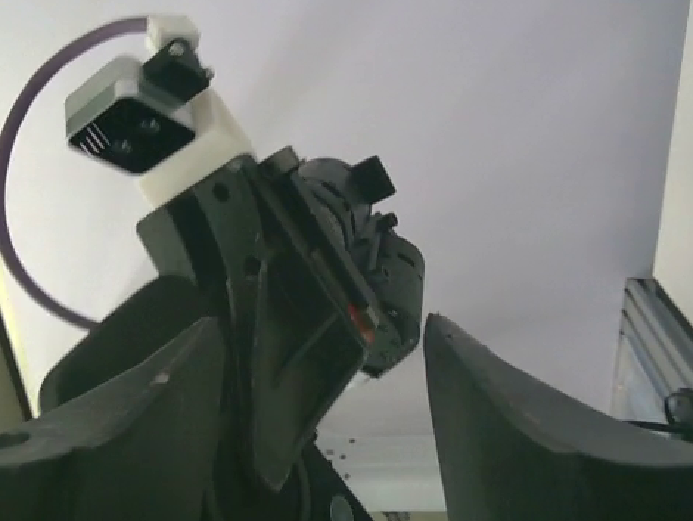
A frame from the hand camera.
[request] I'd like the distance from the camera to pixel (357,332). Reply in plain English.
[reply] Close to 24.4 centimetres.
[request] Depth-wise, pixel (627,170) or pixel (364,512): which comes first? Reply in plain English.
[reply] Going with pixel (364,512).
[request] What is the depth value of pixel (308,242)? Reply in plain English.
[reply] Looks like 24.7 centimetres.
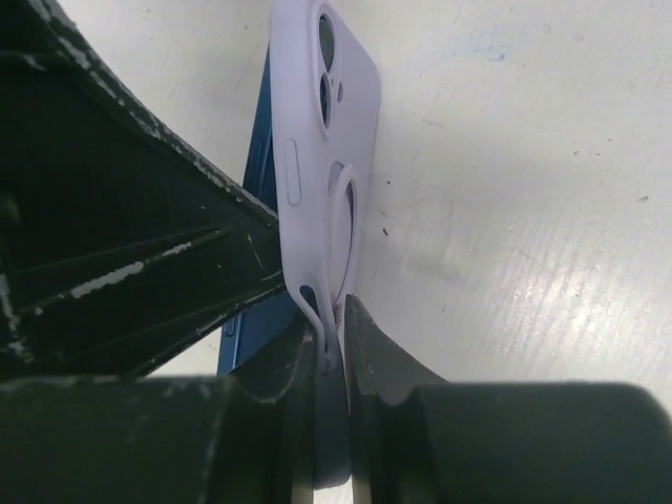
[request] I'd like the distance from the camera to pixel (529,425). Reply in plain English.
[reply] Close to 3.1 centimetres.
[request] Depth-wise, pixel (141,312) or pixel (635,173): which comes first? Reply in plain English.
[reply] Going with pixel (141,312).
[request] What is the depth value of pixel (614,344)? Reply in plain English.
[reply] Looks like 15.6 centimetres.
